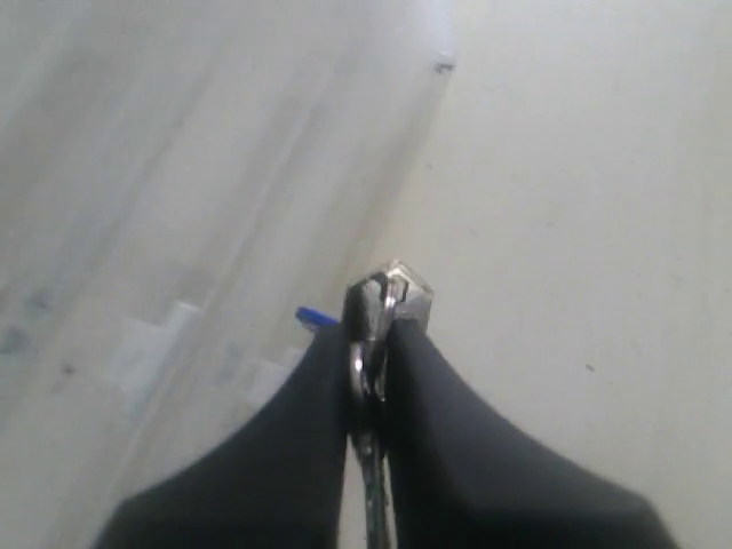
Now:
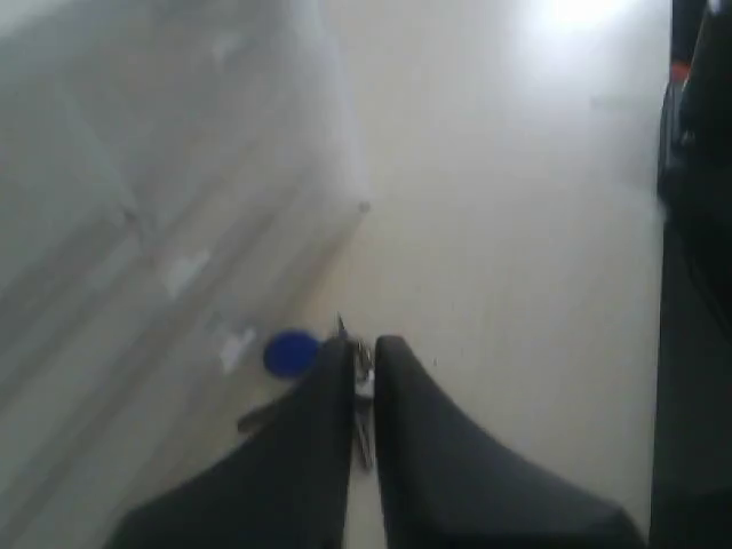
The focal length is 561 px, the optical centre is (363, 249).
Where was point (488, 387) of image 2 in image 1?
[693, 449]
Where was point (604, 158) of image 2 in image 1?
out of view
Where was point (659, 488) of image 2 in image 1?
out of view
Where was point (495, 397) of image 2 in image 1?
[707, 468]
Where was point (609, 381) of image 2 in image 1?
out of view
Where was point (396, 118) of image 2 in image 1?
out of view
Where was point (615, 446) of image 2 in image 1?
out of view
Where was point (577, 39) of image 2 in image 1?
out of view
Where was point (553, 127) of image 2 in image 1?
out of view
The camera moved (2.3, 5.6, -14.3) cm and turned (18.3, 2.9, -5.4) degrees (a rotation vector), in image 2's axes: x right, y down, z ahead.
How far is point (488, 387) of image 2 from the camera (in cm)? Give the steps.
Match in image 1: (693, 449)
Lens distortion: small
Corrected for the turn = (693, 449) rotated by (-18.3, -2.9, 5.4) degrees = (684, 712)
Parallax in y = 712 - 387 = 325 px
Pixels from centre = 712 - 249 = 463 px
Depth = (focal length * move down - pixels from centre * move ahead) / parallax = (561 * 5.6 - 463 * (-14.3)) / 325 = (3141.6 - (-6620.9)) / 325 = 9762.5 / 325 = 30.0 cm
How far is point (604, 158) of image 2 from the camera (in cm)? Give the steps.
Match in image 1: out of view, so can't triangulate
Depth ~ 40.5 cm
